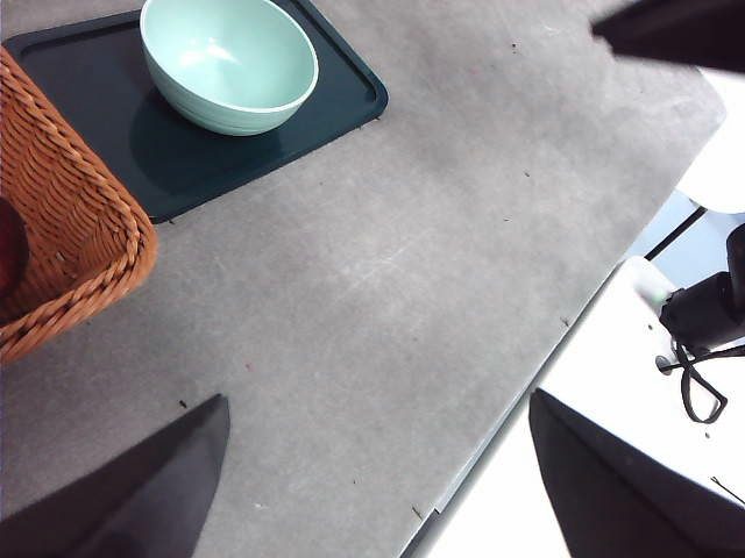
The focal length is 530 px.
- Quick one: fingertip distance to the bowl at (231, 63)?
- 15 inches.
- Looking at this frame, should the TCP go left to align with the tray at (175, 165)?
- yes
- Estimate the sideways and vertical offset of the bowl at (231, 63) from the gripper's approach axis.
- It's 5 inches left and 3 inches up in the gripper's frame.
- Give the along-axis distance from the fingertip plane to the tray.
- Roughly 11 inches.
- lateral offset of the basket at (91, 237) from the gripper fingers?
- About 6 inches left.
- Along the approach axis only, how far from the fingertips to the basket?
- Around 7 inches to go.
